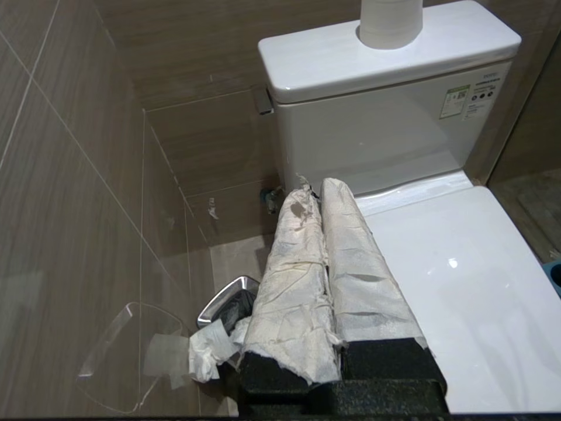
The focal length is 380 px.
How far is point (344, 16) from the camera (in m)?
0.771
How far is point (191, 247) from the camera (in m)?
1.037
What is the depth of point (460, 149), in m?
0.783
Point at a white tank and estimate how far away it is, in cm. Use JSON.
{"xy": [383, 110], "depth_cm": 64.4}
